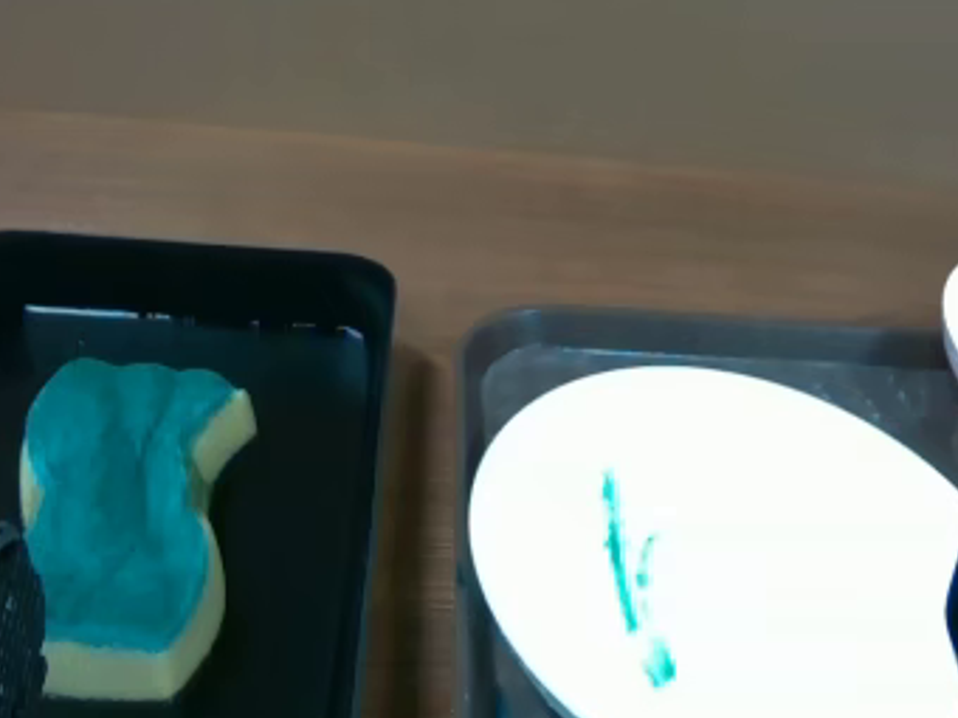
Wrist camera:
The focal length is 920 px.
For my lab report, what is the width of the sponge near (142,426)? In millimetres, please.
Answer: Looks like 60 millimetres.
